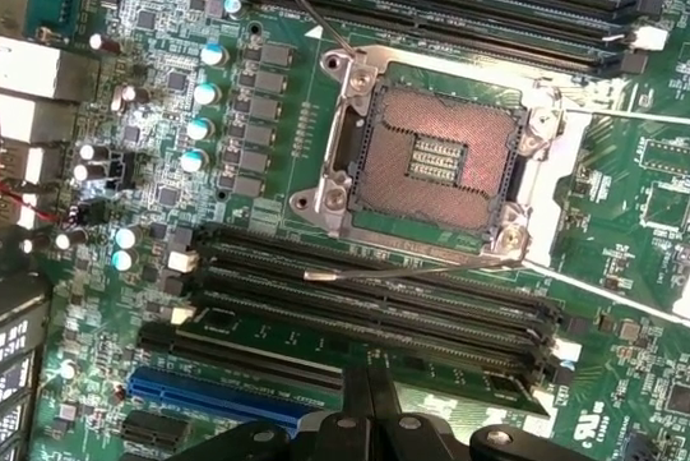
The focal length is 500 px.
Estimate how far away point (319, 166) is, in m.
0.20
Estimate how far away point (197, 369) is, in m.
0.21
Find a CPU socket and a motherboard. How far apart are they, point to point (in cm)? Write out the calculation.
CPU socket: at (440, 174), depth ≈ 19.7 cm
Motherboard: at (508, 113), depth ≈ 19.3 cm
Difference in the image plane ≈ 3.4 cm
Depth difference = 19.7 − 19.3 = 0.4 cm
Total distance = √(difference in the image plane² + depth difference²) = √(3.4² + 0.4²) = 3.4 cm
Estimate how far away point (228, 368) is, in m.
0.20
